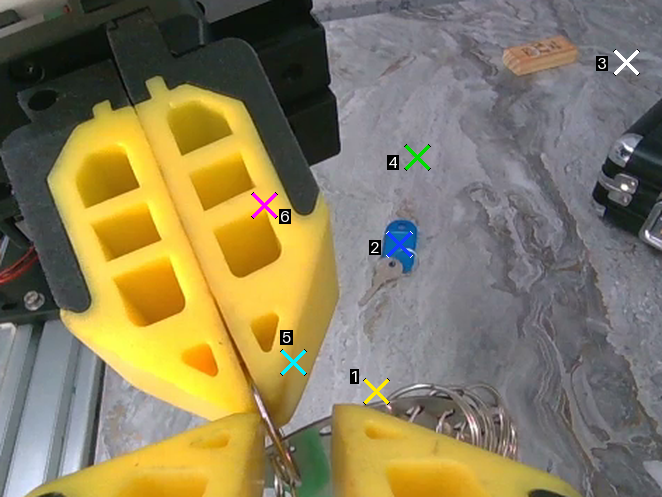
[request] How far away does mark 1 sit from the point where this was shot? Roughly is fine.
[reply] 32 cm
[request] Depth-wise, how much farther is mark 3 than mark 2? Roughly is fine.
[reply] 14 cm
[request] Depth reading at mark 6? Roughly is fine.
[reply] 10 cm
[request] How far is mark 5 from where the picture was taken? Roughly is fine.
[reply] 9 cm
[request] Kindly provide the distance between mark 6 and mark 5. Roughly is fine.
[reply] 3 cm
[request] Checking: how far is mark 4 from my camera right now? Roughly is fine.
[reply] 45 cm
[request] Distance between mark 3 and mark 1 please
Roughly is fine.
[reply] 41 cm
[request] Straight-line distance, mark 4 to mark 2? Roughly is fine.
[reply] 10 cm
